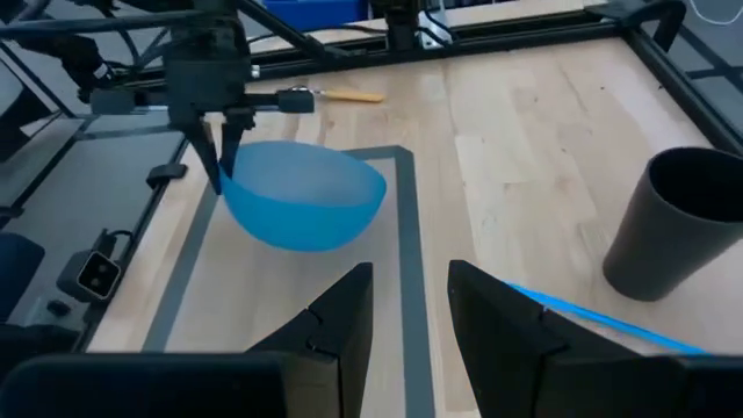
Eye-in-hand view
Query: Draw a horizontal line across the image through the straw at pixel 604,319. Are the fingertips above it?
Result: Yes
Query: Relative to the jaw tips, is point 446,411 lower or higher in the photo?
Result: Lower
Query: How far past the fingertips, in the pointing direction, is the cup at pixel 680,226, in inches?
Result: 5.6 in
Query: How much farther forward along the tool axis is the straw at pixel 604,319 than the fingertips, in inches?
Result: 7.3 in
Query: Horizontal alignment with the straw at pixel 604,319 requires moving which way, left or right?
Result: Right
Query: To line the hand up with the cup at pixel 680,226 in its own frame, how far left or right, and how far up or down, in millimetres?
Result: Right by 203 mm, down by 45 mm
